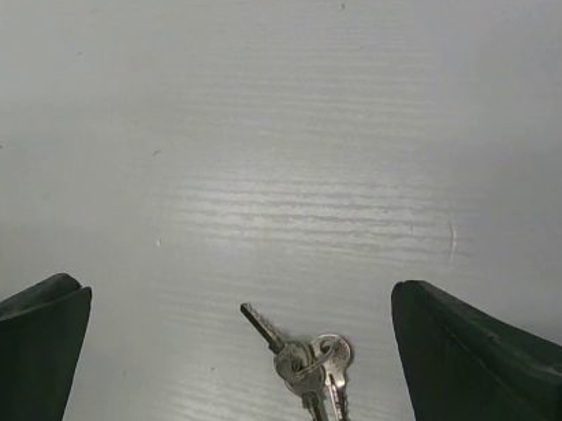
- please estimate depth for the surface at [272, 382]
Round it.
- 24 cm
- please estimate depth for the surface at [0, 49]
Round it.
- 32 cm
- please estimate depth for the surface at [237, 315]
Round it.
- 25 cm
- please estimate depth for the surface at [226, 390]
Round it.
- 25 cm
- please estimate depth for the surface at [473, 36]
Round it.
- 24 cm
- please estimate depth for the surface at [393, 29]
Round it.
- 25 cm
